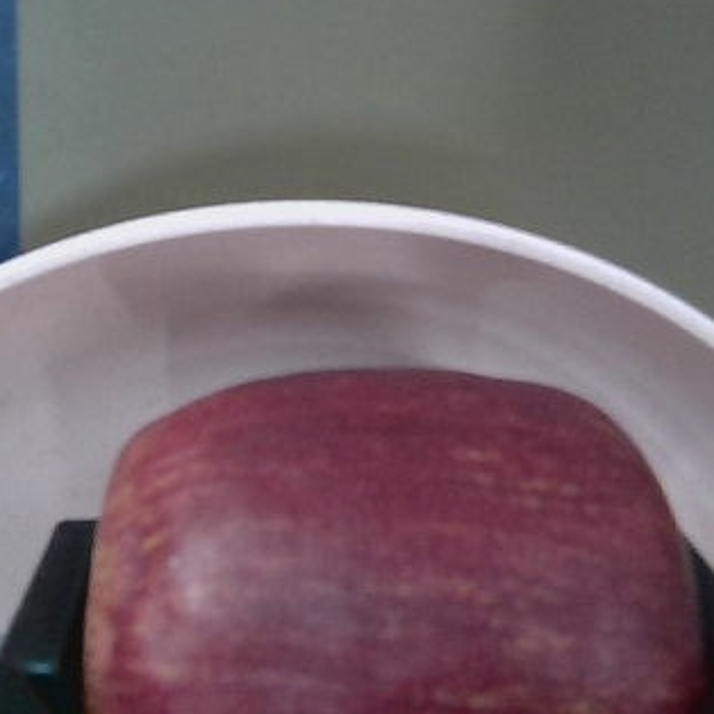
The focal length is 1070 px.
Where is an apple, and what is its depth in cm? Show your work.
Location: (394, 621)
Edges: (87, 613), (696, 613)
Apparent size = 696 − 87 = 609 px
True size ≈ 6.7 cm
Distance from the camera = focal length × true size ÷ apparent size = 1070 × 6.7 ÷ 609 = 11.8 cm
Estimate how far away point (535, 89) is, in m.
0.160
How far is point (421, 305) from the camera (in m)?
0.154
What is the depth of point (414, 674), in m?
0.107
